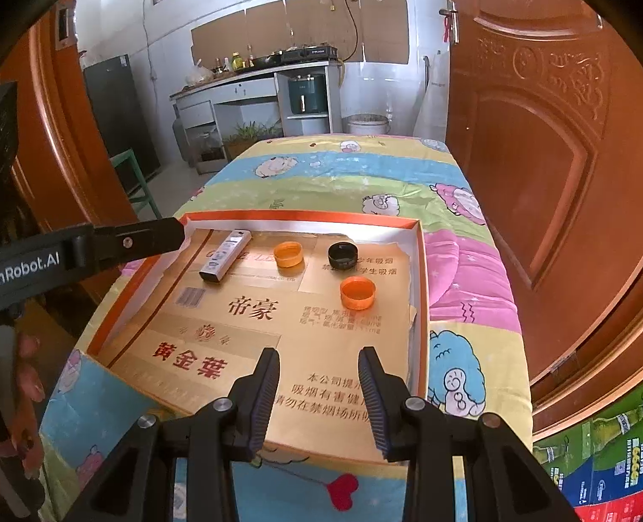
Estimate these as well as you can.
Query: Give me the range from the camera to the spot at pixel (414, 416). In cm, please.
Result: That's 6.6 centimeters.
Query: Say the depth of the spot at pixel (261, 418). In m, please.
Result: Its depth is about 0.075 meters.
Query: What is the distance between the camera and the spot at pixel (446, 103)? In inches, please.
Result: About 44.1 inches from the camera.
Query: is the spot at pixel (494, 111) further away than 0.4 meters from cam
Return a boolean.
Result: True
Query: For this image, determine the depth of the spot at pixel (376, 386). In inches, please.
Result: Maybe 3.4 inches.
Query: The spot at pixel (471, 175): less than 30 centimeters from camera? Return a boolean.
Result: False
